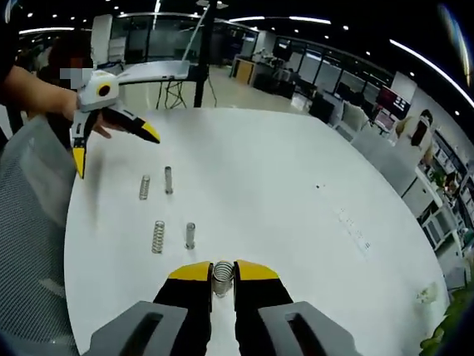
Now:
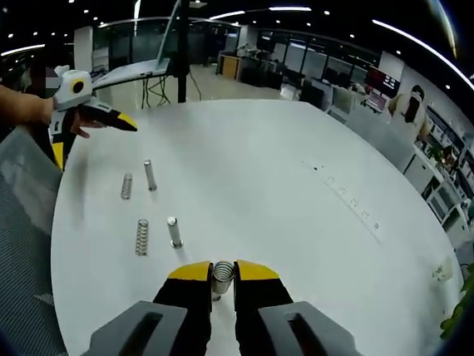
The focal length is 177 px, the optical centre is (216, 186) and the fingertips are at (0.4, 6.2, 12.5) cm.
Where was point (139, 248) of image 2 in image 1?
[155, 246]
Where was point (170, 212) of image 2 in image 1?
[185, 215]
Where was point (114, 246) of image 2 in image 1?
[130, 243]
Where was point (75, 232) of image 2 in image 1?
[91, 230]
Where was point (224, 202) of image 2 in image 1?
[234, 210]
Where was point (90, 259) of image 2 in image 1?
[105, 254]
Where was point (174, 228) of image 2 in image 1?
[191, 232]
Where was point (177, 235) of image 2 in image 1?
[192, 238]
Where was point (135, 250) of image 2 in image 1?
[152, 248]
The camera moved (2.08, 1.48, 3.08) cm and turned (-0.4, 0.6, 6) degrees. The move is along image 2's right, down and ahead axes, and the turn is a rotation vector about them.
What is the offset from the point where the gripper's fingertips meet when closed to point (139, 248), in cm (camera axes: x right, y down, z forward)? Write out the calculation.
Match in image 1: (155, 246)
Lens distortion: too large to triangulate
Estimated depth ≈ 21.7 cm
Right of the camera ≈ -10.7 cm
Down from the camera ≈ 8.5 cm
From the fingertips = (right, down, depth) - fingertips = (-10.7, 8.5, 21.7) - (0.4, 6.2, 12.5) = (-11.1, 2.3, 9.2) cm
Would the fingertips close on that exact spot? no
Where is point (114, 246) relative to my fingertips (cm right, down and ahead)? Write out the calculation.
Match in image 1: (130, 243)
Lens distortion: too large to triangulate
Estimated depth ≈ 21.1 cm
Right of the camera ≈ -14.6 cm
Down from the camera ≈ 8.6 cm
From the fingertips = (right, down, depth) - fingertips = (-14.6, 8.6, 21.1) - (0.4, 6.2, 12.5) = (-15.0, 2.4, 8.6) cm
Would the fingertips close on that exact spot? no
